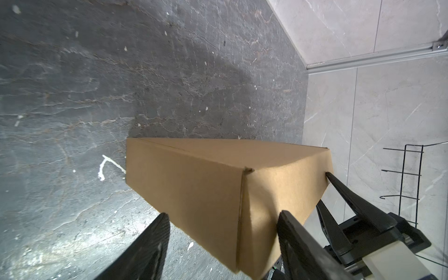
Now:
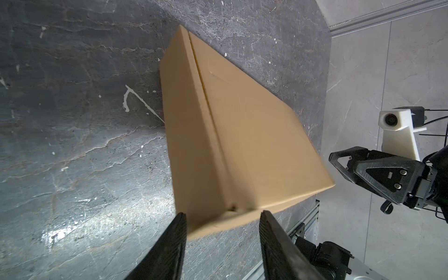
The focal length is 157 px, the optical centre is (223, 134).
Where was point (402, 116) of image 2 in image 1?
moved
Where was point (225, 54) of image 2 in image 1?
[206, 108]
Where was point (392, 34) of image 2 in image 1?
[358, 78]
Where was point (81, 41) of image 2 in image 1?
[59, 122]
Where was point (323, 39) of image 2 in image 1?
[300, 78]
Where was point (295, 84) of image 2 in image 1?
[273, 122]
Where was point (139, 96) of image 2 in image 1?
[116, 162]
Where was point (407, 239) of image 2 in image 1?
hidden
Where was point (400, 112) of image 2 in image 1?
moved
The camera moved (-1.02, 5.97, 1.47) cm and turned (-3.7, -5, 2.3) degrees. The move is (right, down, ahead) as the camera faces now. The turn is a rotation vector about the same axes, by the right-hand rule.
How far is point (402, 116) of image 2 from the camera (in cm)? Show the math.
Match in image 1: it moved, so can't triangulate
Estimated depth ≈ 24.1 cm
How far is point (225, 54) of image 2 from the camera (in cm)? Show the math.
Match in image 1: (206, 108)
Lens distortion: small, but non-square pixels can throw off triangulation
Estimated depth ≈ 24.3 cm
